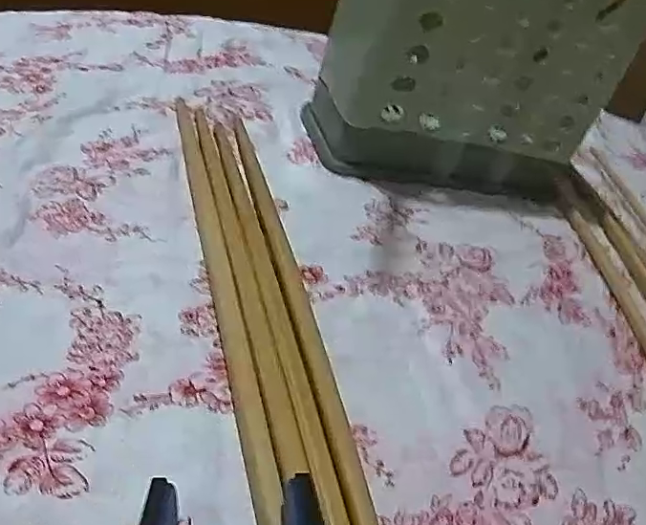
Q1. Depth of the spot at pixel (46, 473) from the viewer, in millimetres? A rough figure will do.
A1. Roughly 120 mm.

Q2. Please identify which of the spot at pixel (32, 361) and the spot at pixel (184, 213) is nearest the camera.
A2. The spot at pixel (32, 361).

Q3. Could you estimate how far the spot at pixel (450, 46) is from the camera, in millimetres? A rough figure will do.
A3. Roughly 216 mm.

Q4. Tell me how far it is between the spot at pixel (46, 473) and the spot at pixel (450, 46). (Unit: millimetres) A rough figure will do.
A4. Roughly 200 mm.

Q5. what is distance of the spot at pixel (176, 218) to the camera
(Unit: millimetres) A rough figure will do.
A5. Roughly 198 mm.

